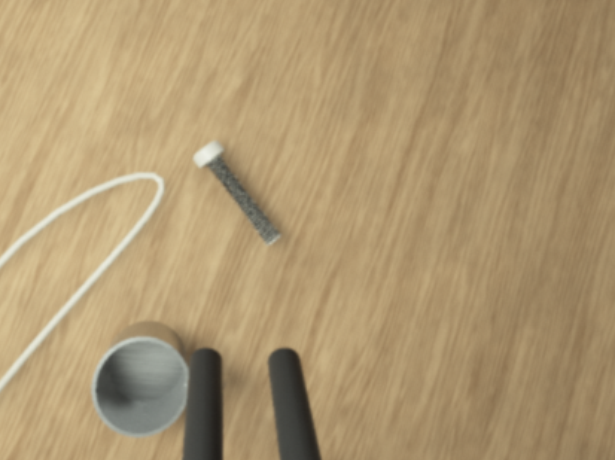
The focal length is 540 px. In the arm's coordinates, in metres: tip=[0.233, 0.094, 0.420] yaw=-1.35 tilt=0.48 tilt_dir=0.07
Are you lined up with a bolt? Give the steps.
Bolt: at (236, 191)
Spot straight below the gripper: (195, 280)
Gap right in the image ≈ 0.037 m
Gap up in the image ≈ 0.087 m
Image right, in the arm's axes = (cos(yaw), sin(yaw)) = (cos(-1.35), sin(-1.35)) = (0.219, -0.976)
Image up, in the arm's axes = (-sin(yaw), cos(yaw)) = (0.976, 0.219)
Move = gap right × image right + gap up × image up = 0.037 × (0.219, -0.976) + 0.087 × (0.976, 0.219) = (0.093, -0.017) m
Target = tip + move = (0.233, 0.094) + (0.093, -0.017) = (0.326, 0.077) m
Distance to move = √(0.093² + (-0.017)²) = 0.095 m
Lined up (within 0.02 m)? 0.095 ≥ 0.02, so no
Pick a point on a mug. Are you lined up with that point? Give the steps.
Mug: at (142, 380)
Spot straight below the gripper: (195, 280)
Gap right in the image ≈ -0.049 m
Gap up in the image ≈ -0.092 m
Image right, in the arm's axes = (cos(yaw), sin(yaw)) = (cos(-1.35), sin(-1.35)) = (0.219, -0.976)
Image up, in the arm's axes = (-sin(yaw), cos(yaw)) = (0.976, 0.219)
Move = gap right × image right + gap up × image up = -0.049 × (0.219, -0.976) + (-0.092) × (0.976, 0.219) = (-0.101, 0.028) m
Target = tip + move = (0.233, 0.094) + (-0.101, 0.028) = (0.132, 0.122) m
Distance to move = √((-0.101)² + 0.028²) = 0.105 m
Lined up (within 0.02 m)? 0.105 ≥ 0.02, so no
